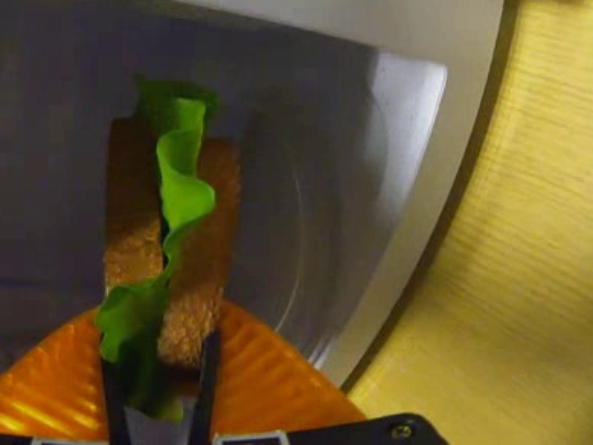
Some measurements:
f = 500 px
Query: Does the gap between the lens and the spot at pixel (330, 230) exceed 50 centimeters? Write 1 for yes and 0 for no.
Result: 0
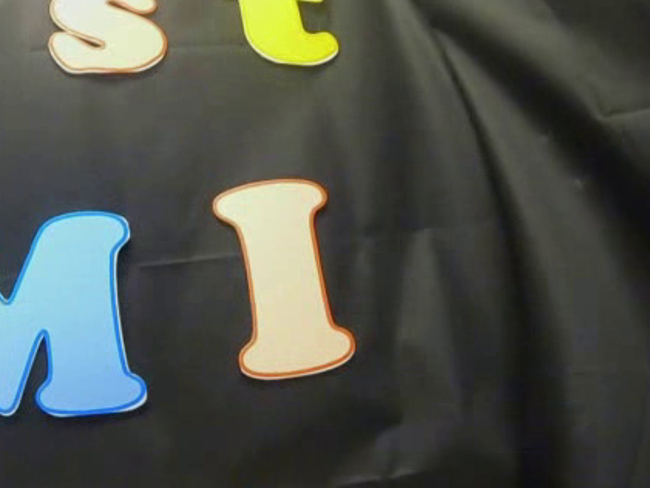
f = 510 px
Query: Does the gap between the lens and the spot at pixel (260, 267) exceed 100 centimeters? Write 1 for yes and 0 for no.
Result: 0
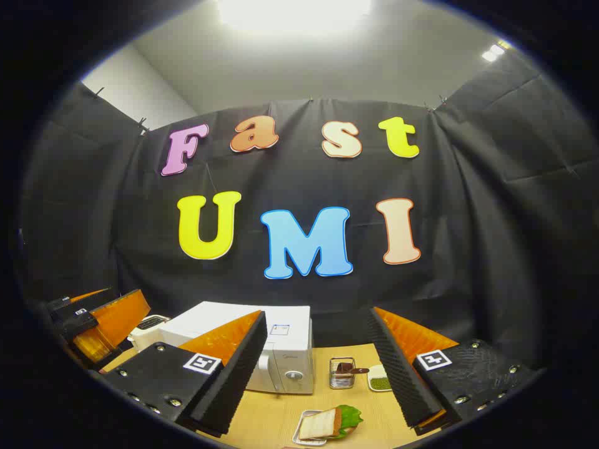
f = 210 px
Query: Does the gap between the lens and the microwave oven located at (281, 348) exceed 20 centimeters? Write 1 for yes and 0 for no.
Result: 1
